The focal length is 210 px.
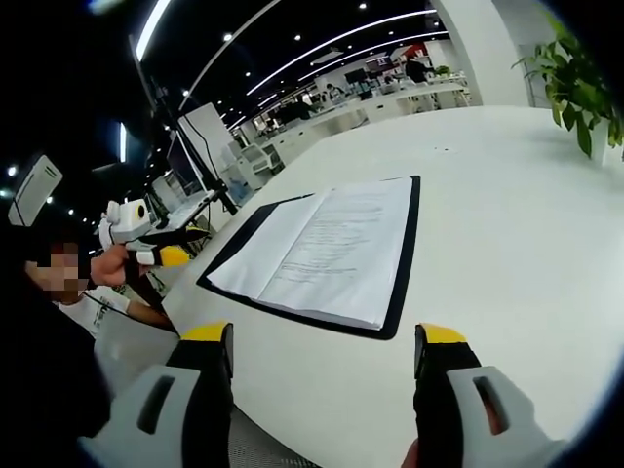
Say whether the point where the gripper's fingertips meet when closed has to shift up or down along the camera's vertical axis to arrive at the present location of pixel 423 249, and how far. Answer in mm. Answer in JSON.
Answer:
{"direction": "up", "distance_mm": 48}

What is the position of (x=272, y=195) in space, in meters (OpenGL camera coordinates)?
(-0.161, 0.146, -0.681)

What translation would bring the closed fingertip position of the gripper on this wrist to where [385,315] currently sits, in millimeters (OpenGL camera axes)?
(62, -16, -65)

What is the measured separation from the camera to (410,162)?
0.425 metres

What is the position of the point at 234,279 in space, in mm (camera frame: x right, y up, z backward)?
(-166, -80, -372)

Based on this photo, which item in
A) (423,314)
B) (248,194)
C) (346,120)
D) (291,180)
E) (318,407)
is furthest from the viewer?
(248,194)

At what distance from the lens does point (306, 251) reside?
32.7cm

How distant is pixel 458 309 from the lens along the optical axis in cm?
15.6

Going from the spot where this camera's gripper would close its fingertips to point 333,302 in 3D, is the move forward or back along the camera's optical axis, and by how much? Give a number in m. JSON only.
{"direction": "forward", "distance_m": 0.095}

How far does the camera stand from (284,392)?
0.551 feet

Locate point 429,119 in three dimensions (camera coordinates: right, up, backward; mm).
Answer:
(452, 489, -657)

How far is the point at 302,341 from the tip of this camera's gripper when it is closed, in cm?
10.6

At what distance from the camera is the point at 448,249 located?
0.215m

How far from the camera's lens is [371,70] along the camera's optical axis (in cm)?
363.7

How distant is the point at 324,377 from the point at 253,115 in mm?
6158

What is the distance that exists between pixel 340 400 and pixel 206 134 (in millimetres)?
5015

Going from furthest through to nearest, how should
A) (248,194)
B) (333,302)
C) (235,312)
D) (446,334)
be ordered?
(248,194)
(235,312)
(333,302)
(446,334)

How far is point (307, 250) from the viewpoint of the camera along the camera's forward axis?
0.328 metres

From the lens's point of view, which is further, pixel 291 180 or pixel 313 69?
pixel 313 69

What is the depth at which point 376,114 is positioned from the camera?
1991 mm

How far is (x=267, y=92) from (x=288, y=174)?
18.369 ft

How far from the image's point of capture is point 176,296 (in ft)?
1.469

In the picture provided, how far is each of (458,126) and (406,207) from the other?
0.495 metres

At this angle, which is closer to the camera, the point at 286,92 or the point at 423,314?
the point at 423,314

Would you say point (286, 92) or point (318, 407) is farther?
point (286, 92)

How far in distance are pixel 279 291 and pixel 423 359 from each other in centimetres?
22.1

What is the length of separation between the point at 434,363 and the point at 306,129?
2.903 meters
